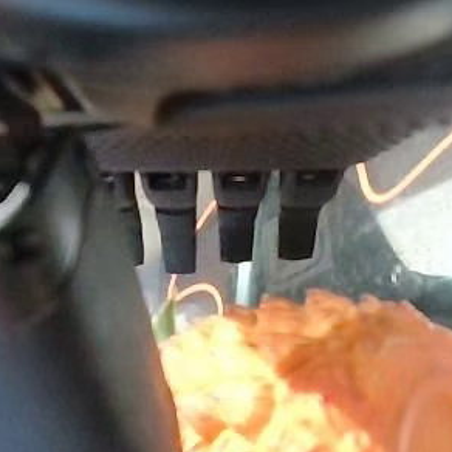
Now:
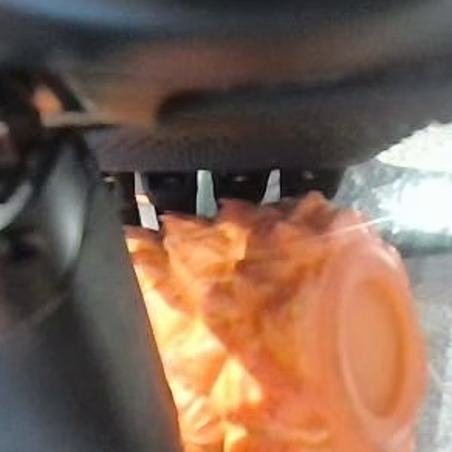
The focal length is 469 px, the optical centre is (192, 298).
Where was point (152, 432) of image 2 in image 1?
on the gripper
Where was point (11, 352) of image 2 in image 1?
on the gripper
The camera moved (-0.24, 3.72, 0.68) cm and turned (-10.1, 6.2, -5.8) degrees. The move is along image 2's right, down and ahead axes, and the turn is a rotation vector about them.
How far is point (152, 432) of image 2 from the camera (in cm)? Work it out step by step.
Match in image 1: it moves with the camera, so can't triangulate
Depth ≈ 6.5 cm
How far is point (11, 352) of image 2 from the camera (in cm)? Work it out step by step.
Match in image 1: it moves with the camera, so can't triangulate
Depth ≈ 4.8 cm
